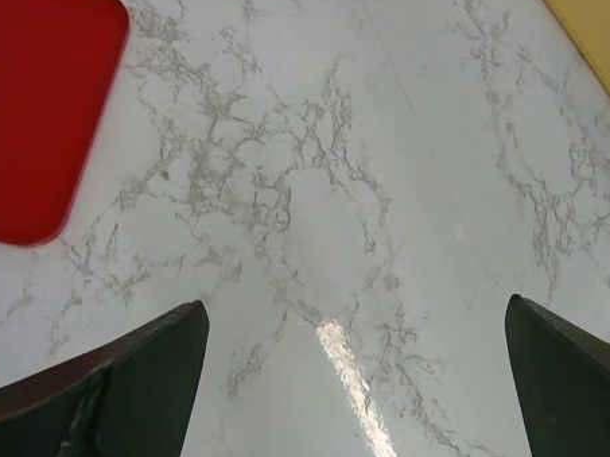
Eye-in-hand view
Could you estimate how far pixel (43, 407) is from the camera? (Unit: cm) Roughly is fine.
~8 cm
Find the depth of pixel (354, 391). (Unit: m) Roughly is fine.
~0.36 m
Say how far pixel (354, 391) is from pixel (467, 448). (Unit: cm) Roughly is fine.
~10 cm
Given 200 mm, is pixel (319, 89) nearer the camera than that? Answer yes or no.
no
